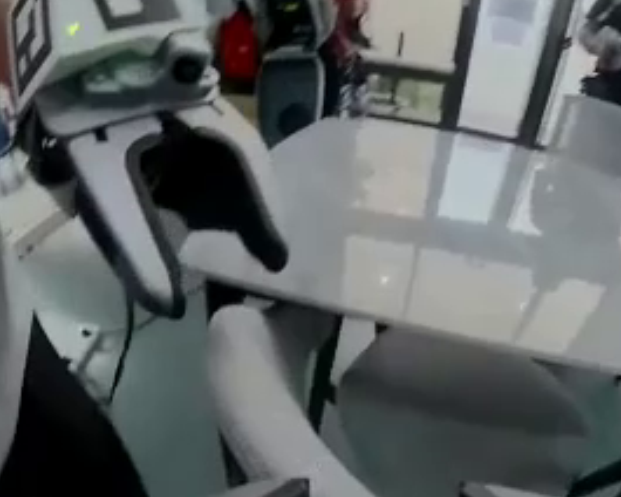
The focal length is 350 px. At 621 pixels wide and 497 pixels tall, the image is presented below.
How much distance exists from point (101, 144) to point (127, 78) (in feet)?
0.13

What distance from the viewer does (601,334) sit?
0.904 feet

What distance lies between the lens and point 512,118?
3.10 m

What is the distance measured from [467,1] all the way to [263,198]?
3616 mm

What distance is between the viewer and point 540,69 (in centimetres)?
274.3

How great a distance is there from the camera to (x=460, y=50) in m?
2.98

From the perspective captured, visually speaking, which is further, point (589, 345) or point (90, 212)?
point (589, 345)

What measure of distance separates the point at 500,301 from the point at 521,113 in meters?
3.55

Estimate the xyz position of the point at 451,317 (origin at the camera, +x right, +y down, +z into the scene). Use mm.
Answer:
(131, 63, 308)

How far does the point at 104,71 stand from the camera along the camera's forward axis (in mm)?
169

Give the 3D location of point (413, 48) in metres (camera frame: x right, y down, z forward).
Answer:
(0.895, -1.931, 3.124)

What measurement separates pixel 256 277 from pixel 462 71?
352.4 centimetres

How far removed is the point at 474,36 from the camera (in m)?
2.87

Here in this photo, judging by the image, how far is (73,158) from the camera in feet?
0.51

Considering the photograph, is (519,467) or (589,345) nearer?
(589,345)

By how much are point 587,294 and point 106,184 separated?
1.474 ft

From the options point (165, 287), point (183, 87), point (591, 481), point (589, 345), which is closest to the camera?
point (165, 287)

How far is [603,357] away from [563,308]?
2.85 inches

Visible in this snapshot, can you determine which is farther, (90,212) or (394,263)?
(394,263)

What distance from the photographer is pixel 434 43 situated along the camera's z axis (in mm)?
3033

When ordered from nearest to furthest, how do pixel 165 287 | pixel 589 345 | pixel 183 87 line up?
pixel 165 287 → pixel 183 87 → pixel 589 345

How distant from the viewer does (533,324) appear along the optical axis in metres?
0.29

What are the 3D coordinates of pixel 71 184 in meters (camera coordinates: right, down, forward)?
(-0.113, -0.033, 0.160)
